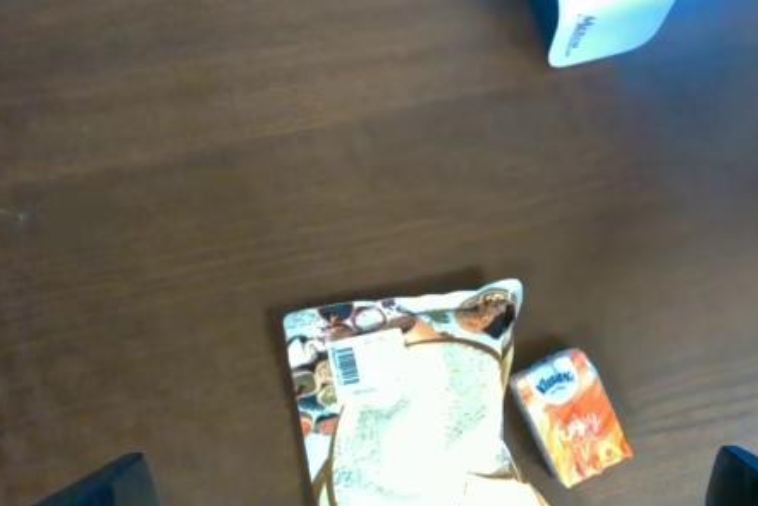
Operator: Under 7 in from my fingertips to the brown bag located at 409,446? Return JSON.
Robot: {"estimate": false}
